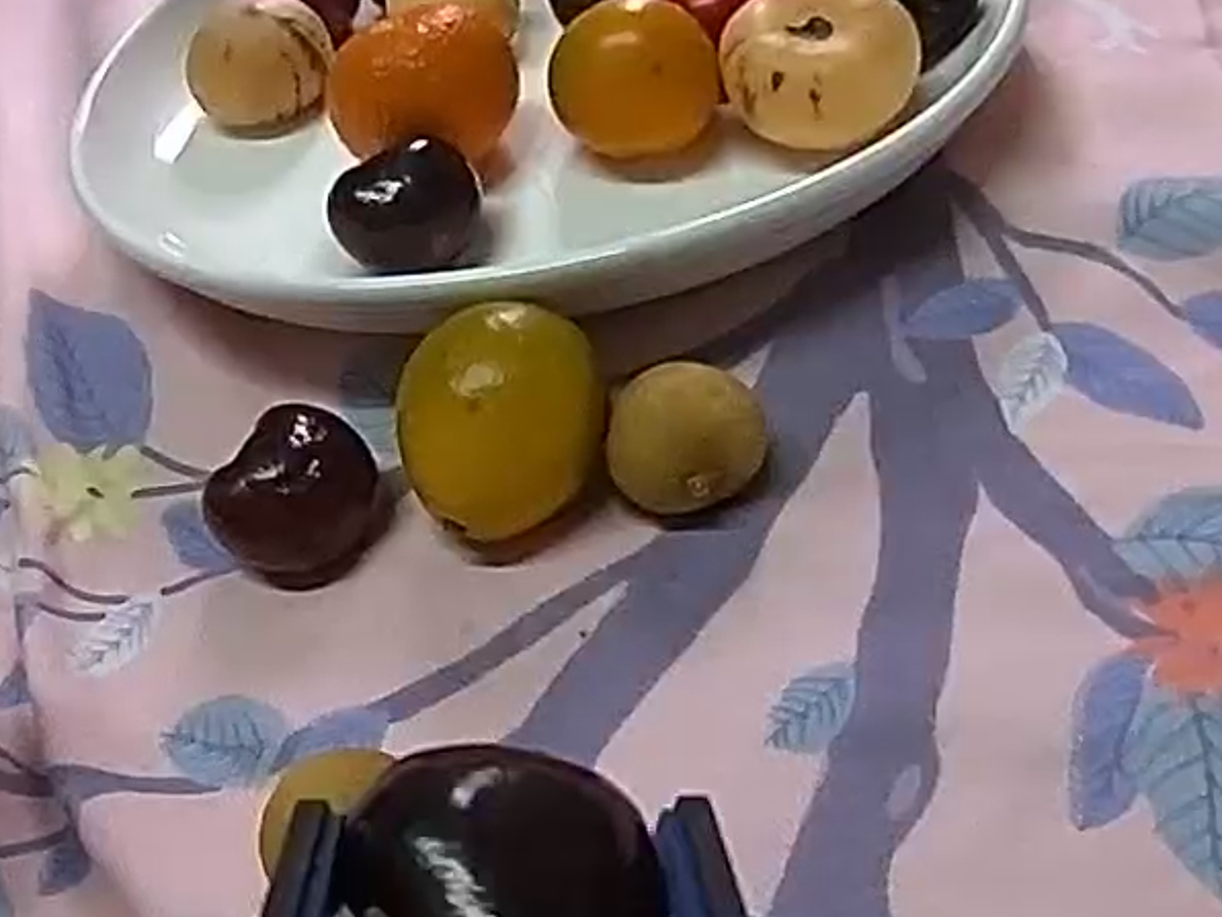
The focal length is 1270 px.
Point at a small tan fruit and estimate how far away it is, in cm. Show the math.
Pixel: (681, 425)
Edges: (607, 440), (767, 440)
Span in pixels = 767 − 607 = 160 px
Actual span ≈ 2.8 cm
Distance from the camera = focal length × actual span / span in pixels = 1270 × 2.8 / 160 = 22.2 cm
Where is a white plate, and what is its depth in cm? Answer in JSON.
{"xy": [214, 212], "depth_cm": 31.7}
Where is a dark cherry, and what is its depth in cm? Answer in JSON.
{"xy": [509, 879], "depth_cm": 10.7}
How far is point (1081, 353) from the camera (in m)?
0.23
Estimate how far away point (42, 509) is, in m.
0.26
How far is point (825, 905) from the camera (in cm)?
17.3
